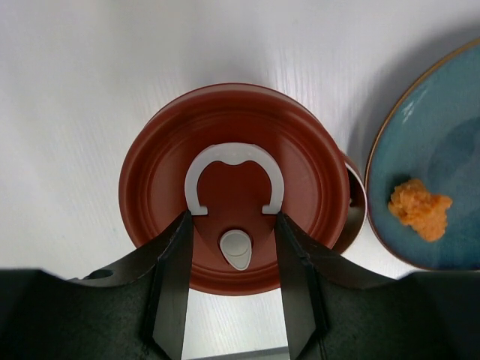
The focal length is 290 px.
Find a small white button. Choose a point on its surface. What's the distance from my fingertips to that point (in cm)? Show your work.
Where the fingertips would meet: pixel (237, 220), depth ≈ 14.9 cm
Small white button: pixel (235, 243), depth ≈ 14.8 cm
Forward = object depth − fingertip depth = 14.8 − 14.9 = -0.1 cm
Right of the fingertips ≈ -0.1 cm
Down from the fingertips ≈ 1.1 cm
Straight-line distance = √(forward² + right² + down²) = √((-0.1)² + (-0.1)² + 1.1²) = 1.1 cm
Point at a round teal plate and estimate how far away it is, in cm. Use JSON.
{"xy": [427, 142], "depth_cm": 24.9}
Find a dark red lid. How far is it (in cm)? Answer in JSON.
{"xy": [222, 112], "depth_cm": 12.7}
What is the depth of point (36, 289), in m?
0.037
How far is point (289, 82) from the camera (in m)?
0.235
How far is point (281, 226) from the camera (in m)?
0.131
